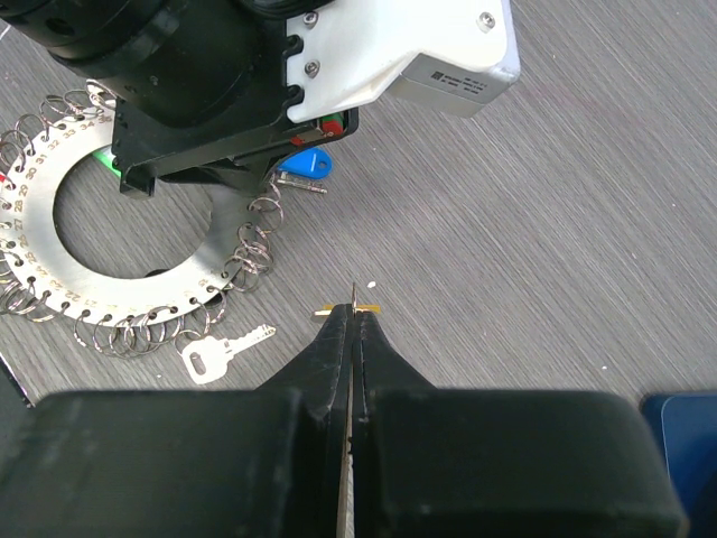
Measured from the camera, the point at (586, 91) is 0.355 metres away.
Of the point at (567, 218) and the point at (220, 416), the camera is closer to the point at (220, 416).
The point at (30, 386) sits 0.229 metres from the camera.
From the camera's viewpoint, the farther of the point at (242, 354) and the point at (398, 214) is the point at (398, 214).
